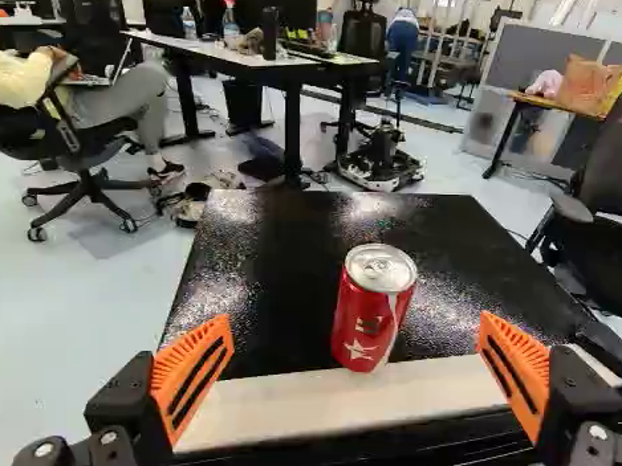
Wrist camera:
Prompt: how far the spot at 444,221 from the spot at 162,204
A: 1.866 m
B: 2.838 m
Response: A

Prompt: What's nearer the camera in this picture, the spot at 564,21 or the spot at 553,420?
A: the spot at 553,420
B: the spot at 564,21
Response: A

Prompt: distance camera the spot at 238,277
A: 0.170 m
B: 0.373 m
Response: B

Prompt: Distance of the spot at 444,221 from camera < 0.2 m?
A: No
B: Yes
Response: A

Prompt: What's the distance to the spot at 488,171 from the camera position?
A: 2.850 m
B: 30.221 m
C: 6.261 m
D: 13.755 m
Response: A

